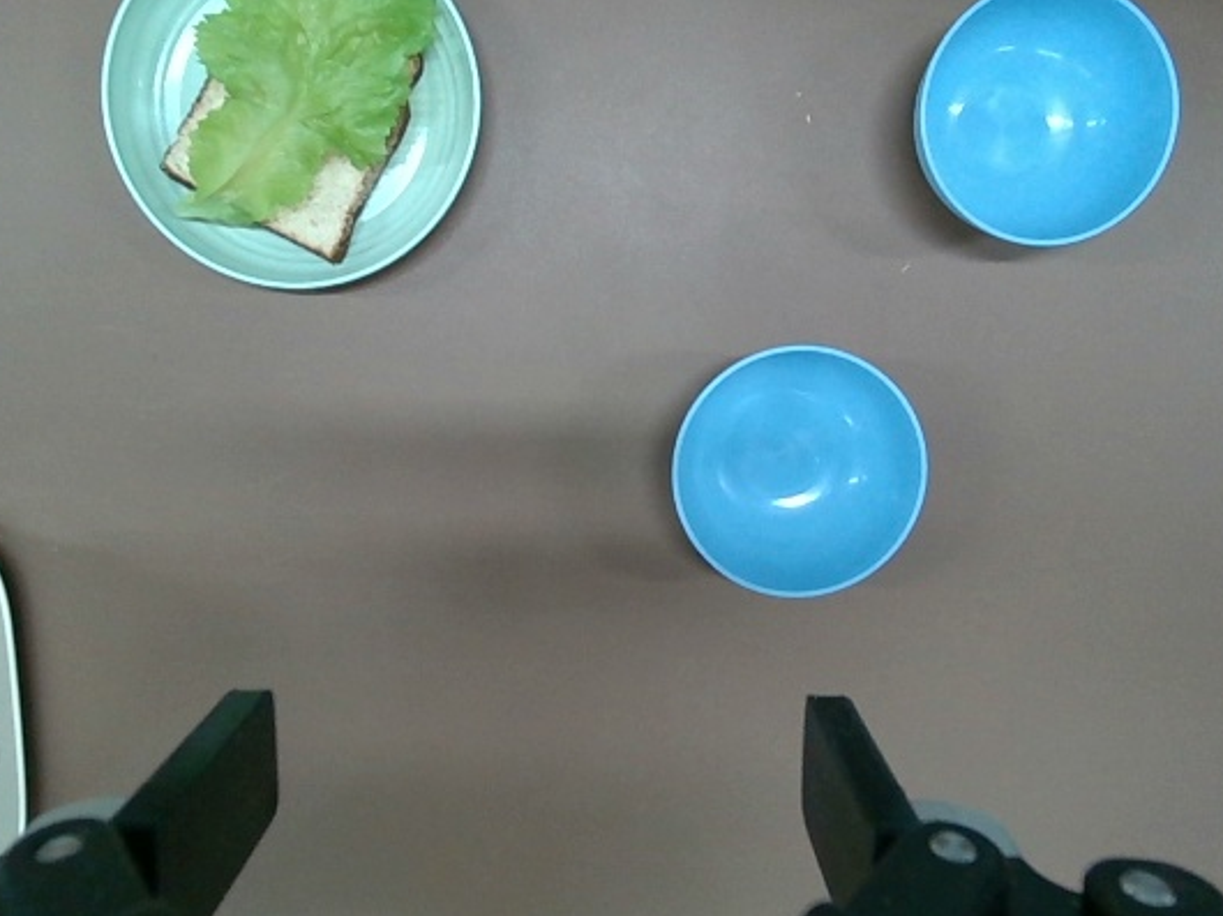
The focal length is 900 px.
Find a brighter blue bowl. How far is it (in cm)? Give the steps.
Position in the image: (1046, 102)
Edge pixels: (934, 53), (1163, 168)
Size in the image = sqrt((1163 - 934)**2 + (168 - 53)**2) = 256 px
Actual size ~ 13.0 cm
Depth = focal length * actual size / size in the image = 900 * 13.0 / 256 = 45.7 cm
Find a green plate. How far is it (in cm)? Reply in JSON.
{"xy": [148, 68], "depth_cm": 48.1}
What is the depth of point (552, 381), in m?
0.514
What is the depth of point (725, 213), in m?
0.506
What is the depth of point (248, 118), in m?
0.462
